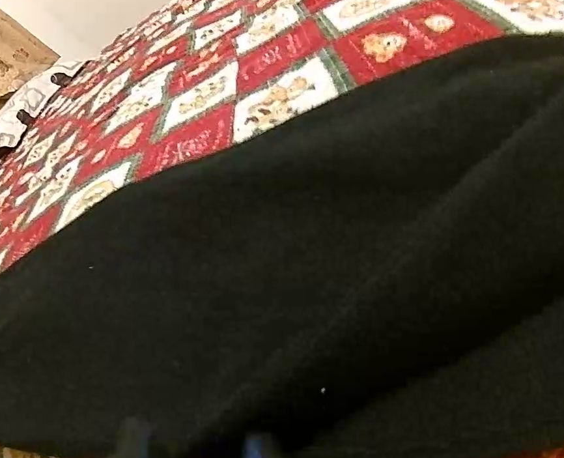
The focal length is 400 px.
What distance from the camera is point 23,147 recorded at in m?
0.890

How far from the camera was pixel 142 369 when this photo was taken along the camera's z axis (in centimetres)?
14.2

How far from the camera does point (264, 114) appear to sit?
0.750 feet

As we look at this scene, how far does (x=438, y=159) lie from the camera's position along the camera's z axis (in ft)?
0.433

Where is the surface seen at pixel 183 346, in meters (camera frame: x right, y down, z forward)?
(-0.036, 0.043, 0.140)

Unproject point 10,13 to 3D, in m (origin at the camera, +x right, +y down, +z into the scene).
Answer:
(-1.518, -1.493, 1.825)

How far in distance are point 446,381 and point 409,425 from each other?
0.054ft

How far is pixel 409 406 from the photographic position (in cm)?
10.3

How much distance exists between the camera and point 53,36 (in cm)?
200.7

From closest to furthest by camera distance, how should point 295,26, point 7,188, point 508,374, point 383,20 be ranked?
1. point 508,374
2. point 383,20
3. point 295,26
4. point 7,188

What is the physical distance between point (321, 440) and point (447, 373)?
0.141ft

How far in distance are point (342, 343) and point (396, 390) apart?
0.93 inches

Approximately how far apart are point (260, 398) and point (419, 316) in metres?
0.051

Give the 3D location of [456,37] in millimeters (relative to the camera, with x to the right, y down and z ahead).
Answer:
(103, -113, 194)

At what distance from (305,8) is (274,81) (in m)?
0.150

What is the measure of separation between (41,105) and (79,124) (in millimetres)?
869

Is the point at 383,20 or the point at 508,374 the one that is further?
the point at 383,20

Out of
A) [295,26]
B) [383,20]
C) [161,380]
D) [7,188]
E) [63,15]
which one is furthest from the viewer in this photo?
[63,15]

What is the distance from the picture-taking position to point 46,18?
6.295ft

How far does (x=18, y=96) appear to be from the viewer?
1201mm

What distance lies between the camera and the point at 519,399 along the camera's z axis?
89mm

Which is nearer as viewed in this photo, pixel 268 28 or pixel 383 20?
pixel 383 20

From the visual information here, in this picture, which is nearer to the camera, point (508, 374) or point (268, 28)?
point (508, 374)
